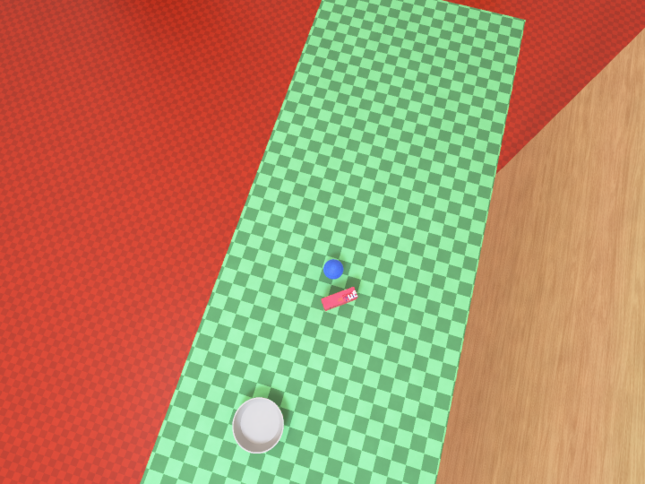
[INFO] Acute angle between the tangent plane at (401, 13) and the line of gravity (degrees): 90°
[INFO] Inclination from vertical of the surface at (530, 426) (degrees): 0°
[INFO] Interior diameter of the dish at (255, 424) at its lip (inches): 3.4 inches
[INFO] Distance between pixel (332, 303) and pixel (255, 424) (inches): 10.2 inches
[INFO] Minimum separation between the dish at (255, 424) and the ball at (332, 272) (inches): 9.7 inches
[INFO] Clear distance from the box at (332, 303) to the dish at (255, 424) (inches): 7.4 inches
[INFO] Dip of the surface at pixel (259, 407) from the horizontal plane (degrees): 1°
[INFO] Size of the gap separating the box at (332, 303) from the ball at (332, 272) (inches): 1.1 inches
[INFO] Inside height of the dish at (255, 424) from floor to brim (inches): 0.9 inches
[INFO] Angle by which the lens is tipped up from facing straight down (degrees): 15°
